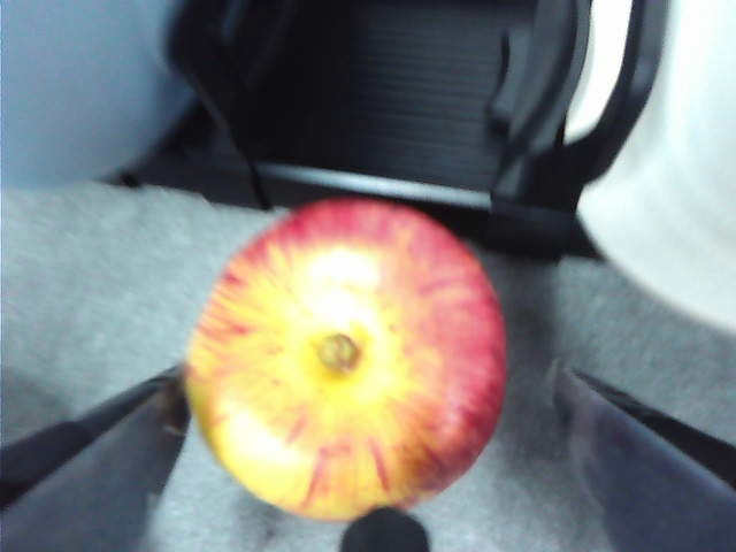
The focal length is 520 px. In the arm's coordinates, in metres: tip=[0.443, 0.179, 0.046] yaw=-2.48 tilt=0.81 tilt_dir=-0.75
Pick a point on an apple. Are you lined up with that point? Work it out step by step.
Apple: at (345, 357)
Where the gripper would land if it went straight down: (376, 374)
Error right in the image ≈ 0.000 m
Error up in the image ≈ -0.005 m (measured parallel to the ground, though from here the point appears above the landing spot)
Image right, in the arm's axes = (cos(yaw), sin(yaw)) = (cos(-2.48), sin(-2.48)) = (-0.789, -0.614)
Image up, in the arm's axes = (-sin(yaw), cos(yaw)) = (0.614, -0.789)
Move = error right · image right + error up · image up = 0.000 · (-0.789, -0.614) + (-0.005) · (0.614, -0.789) = (-0.003, 0.004) m
New position = tip + move = (0.443, 0.179) + (-0.003, 0.004) = (0.440, 0.183) m
Distance to move = √((-0.003)² + 0.004²) = 0.005 m
Lined up (within 0.02 m)? 0.005 < 0.02, so yes
